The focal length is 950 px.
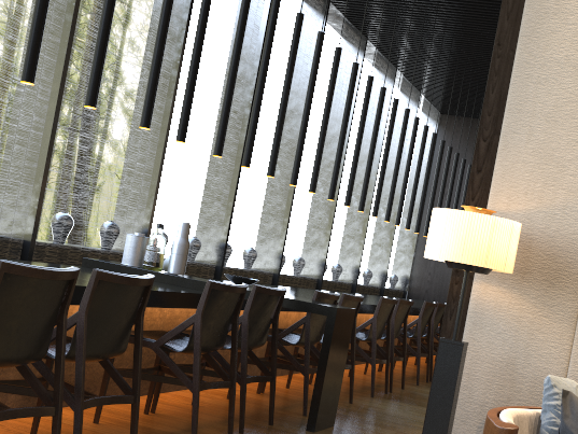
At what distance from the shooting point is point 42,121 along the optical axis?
672cm

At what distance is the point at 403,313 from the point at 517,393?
4387 millimetres

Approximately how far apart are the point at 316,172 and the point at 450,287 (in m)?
4.07

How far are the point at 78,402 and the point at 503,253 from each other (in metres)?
1.78

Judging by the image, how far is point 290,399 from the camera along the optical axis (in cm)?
685

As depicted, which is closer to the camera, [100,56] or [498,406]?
[498,406]

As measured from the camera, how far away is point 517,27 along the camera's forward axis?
424cm

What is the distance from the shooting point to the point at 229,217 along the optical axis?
9.49 metres

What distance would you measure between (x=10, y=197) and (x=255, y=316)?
229 cm

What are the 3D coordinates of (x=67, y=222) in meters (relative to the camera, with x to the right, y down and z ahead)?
(-1.60, 0.05, 7.15)

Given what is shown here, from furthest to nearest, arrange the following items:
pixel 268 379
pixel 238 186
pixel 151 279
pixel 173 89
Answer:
1. pixel 238 186
2. pixel 173 89
3. pixel 268 379
4. pixel 151 279

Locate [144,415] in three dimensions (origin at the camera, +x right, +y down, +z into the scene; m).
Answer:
(-0.80, 1.10, 5.34)

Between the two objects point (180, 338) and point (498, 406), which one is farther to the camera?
point (180, 338)

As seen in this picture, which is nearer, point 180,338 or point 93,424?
point 93,424

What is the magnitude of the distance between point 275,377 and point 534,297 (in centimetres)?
208

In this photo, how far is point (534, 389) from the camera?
4029mm

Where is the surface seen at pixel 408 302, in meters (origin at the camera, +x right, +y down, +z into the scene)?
(1.06, 0.75, 8.36)

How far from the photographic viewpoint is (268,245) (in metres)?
10.6

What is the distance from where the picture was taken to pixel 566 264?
4.04 m

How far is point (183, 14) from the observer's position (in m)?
8.18

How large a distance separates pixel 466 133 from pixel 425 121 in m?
0.76

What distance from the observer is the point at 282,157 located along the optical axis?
1061 cm

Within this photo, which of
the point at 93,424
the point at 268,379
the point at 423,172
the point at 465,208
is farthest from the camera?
the point at 423,172
